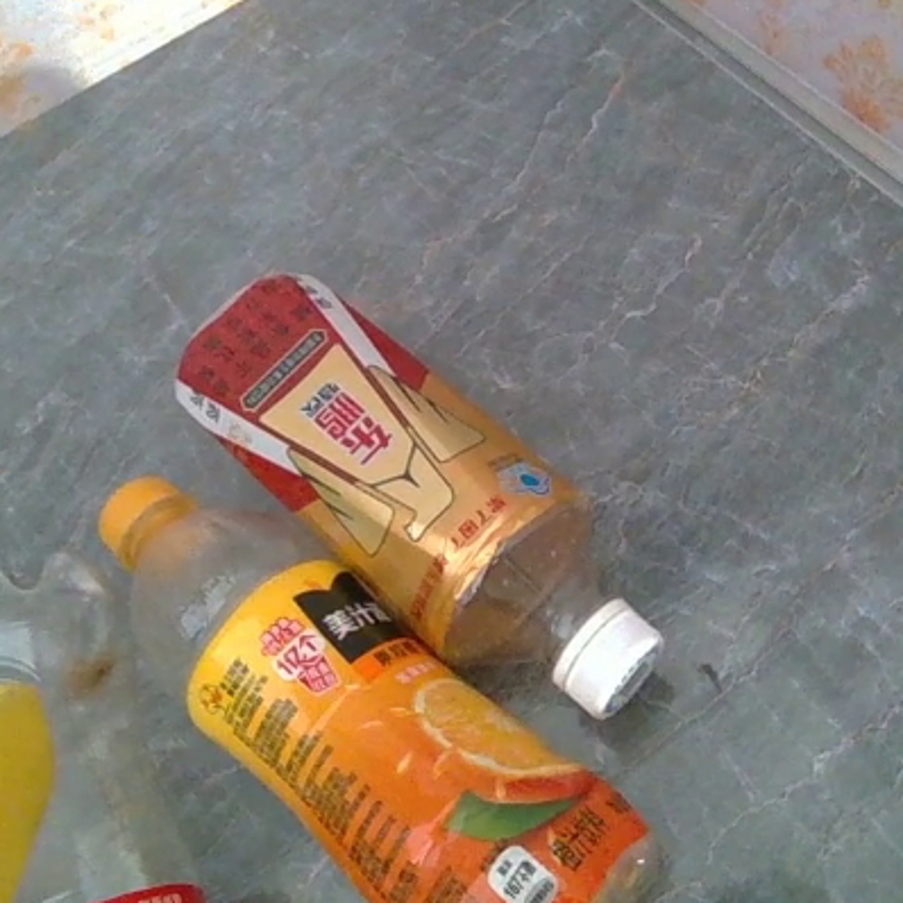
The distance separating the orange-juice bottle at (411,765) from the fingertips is fourteen centimetres.
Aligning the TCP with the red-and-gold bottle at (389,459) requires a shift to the left.
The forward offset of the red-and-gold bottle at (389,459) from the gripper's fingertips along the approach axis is sixteen centimetres.
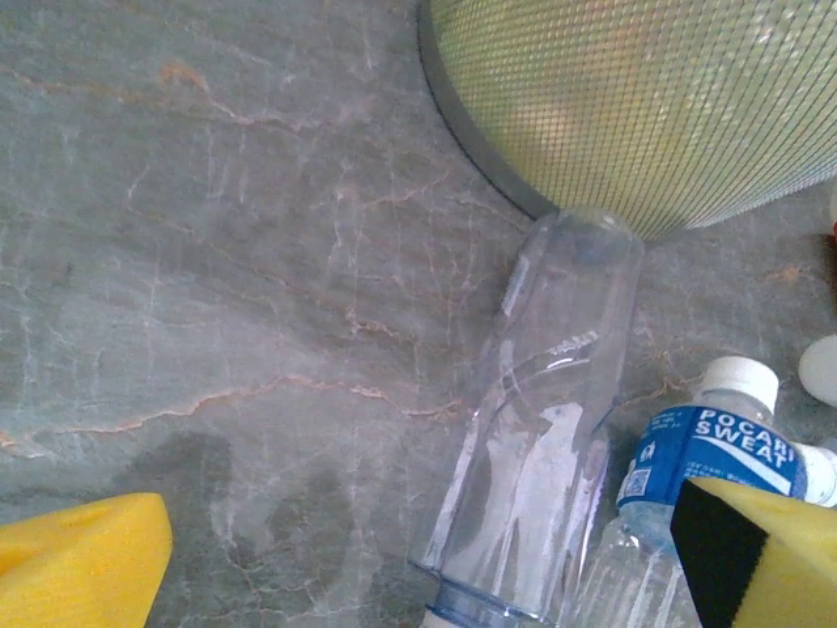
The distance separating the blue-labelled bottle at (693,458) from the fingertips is fifteen centimetres.
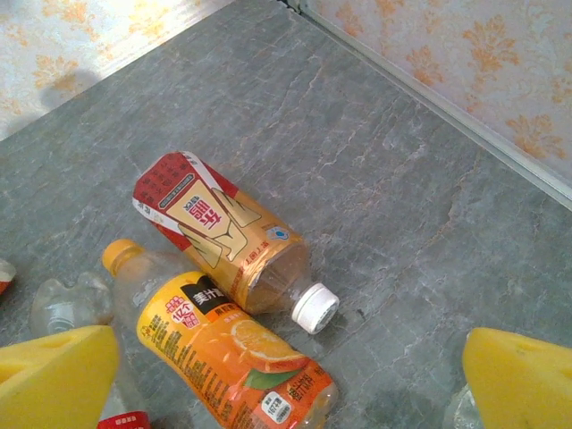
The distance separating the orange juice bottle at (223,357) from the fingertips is twelve centimetres.
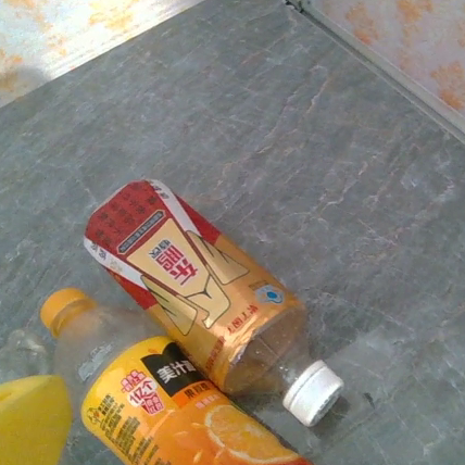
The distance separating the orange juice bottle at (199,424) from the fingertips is twelve centimetres.
